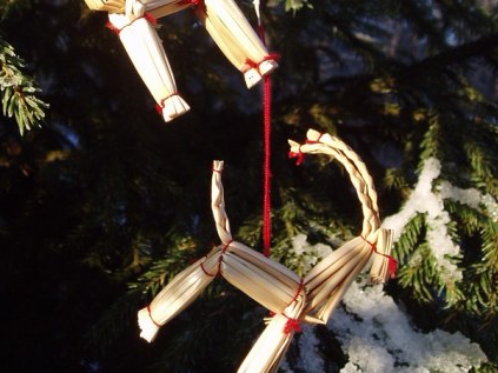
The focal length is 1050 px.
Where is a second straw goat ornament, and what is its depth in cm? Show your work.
Position in the image: (278, 279)
Edge pixels: (151, 340), (372, 180)
Span in pixels = sqrt((372 - 151)^2 + (340 - 180)^2) = 273 px
Actual span: about 9.0 cm
Distance = focal length * actual span / span in pixels = 1050 * 9.0 / 273 = 34.6 cm
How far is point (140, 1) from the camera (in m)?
0.330
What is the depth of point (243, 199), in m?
0.521
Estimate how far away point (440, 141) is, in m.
0.512
